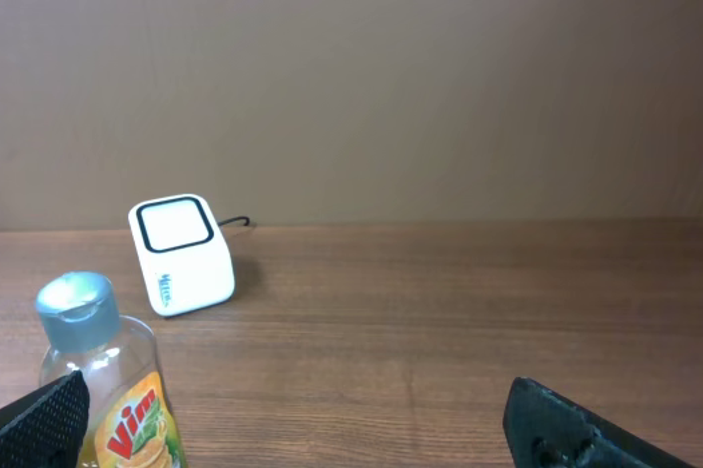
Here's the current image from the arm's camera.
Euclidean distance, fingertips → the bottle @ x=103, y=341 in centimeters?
12.8 centimetres.
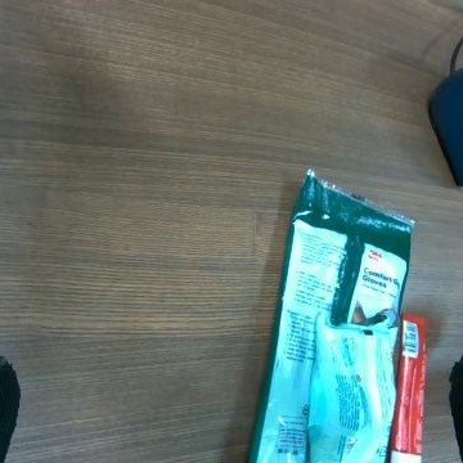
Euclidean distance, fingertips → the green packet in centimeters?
29.7 centimetres.
